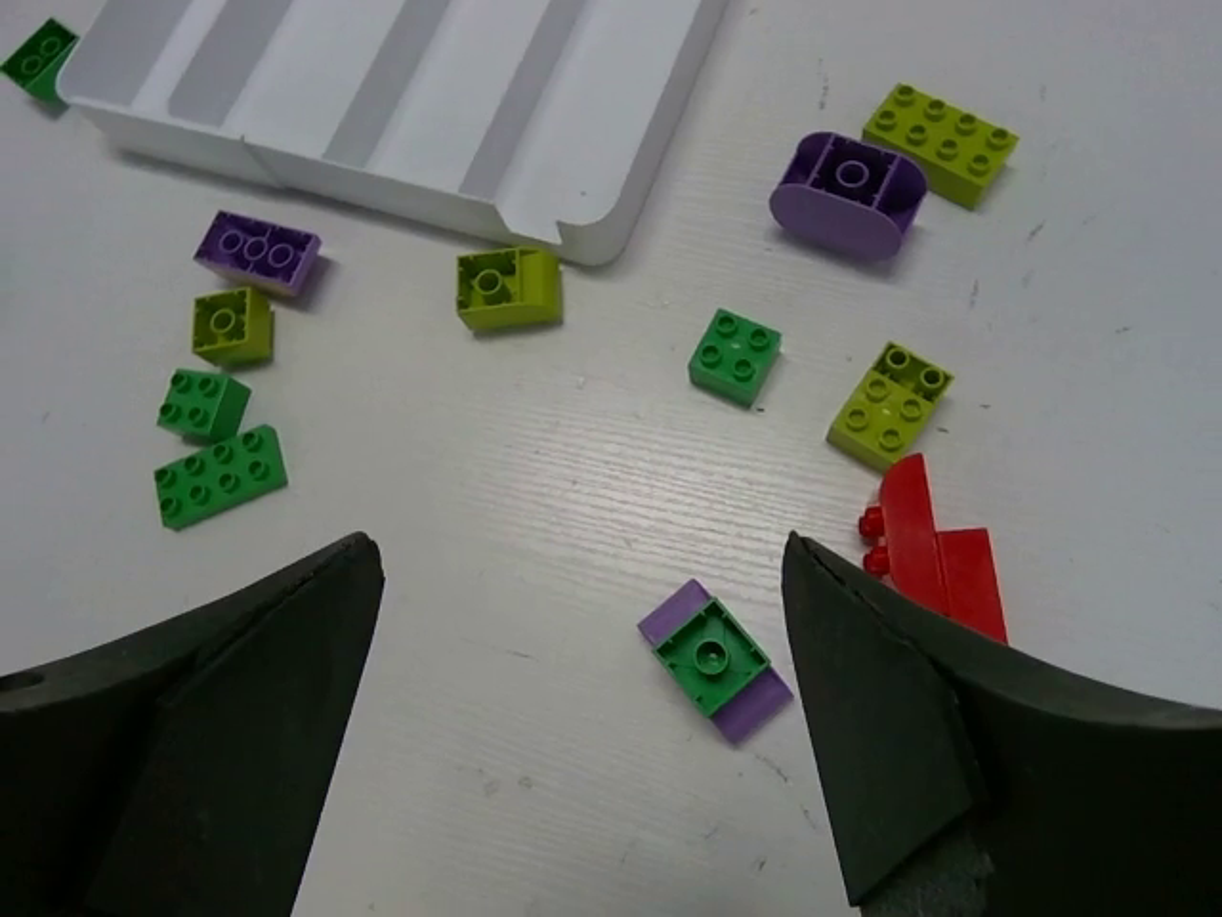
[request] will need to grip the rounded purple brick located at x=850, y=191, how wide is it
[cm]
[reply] 6.1 cm
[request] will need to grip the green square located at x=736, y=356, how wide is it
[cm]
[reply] 3.4 cm
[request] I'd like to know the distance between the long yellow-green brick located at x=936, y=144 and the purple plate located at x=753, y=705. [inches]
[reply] 10.6 in
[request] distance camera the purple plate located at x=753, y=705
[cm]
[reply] 29.2 cm
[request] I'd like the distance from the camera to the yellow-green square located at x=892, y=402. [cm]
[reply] 31.7 cm
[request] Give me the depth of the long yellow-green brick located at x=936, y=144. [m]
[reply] 0.347 m
